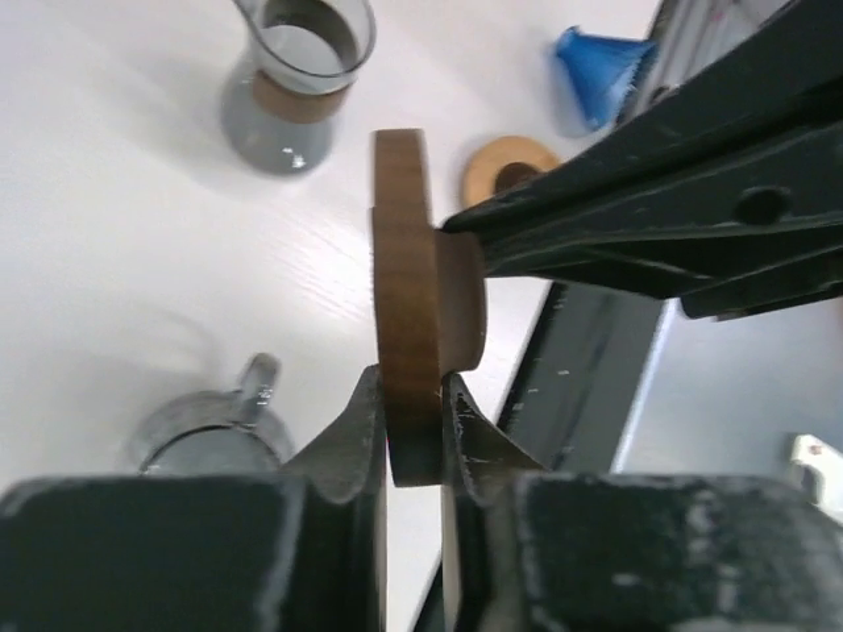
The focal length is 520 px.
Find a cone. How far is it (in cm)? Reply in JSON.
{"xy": [601, 65], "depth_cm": 49.5}
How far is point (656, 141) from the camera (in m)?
0.12
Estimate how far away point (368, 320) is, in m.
0.41
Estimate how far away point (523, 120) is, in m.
0.49
